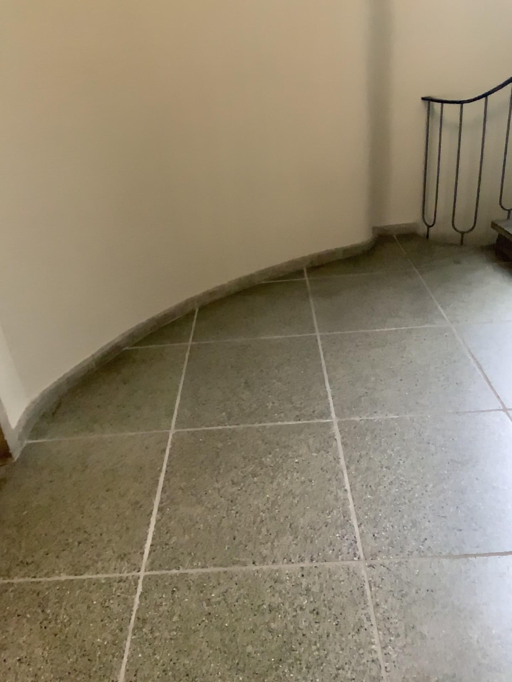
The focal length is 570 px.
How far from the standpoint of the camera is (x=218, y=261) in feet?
11.2

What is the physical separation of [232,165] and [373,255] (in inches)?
47.0

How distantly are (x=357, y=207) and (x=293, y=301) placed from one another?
0.89 m

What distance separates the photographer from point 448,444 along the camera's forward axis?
6.98 feet

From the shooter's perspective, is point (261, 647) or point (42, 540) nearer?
point (261, 647)

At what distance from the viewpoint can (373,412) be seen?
92.4 inches

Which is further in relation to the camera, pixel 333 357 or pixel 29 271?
pixel 333 357

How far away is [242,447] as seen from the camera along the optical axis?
2.23 m

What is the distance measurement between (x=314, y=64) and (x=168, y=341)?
69.9 inches

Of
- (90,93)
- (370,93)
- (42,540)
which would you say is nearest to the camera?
(42,540)

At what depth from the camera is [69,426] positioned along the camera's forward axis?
2457 mm

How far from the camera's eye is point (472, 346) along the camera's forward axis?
2723 millimetres

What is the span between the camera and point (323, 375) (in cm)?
262

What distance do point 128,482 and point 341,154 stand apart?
2.41 meters

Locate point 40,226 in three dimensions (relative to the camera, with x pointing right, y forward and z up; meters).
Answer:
(-0.91, 2.43, 0.46)

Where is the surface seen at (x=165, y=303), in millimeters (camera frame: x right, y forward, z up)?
(-506, 3229, 169)

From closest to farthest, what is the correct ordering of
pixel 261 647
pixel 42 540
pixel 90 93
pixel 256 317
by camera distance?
pixel 261 647
pixel 42 540
pixel 90 93
pixel 256 317

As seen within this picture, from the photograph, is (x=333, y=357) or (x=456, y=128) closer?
(x=333, y=357)

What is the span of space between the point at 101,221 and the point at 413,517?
191cm

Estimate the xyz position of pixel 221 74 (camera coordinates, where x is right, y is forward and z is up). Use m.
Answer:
(-0.18, 3.00, 1.36)

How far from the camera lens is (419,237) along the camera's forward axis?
407cm

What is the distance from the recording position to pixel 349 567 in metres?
1.70

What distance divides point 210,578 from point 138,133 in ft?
6.81
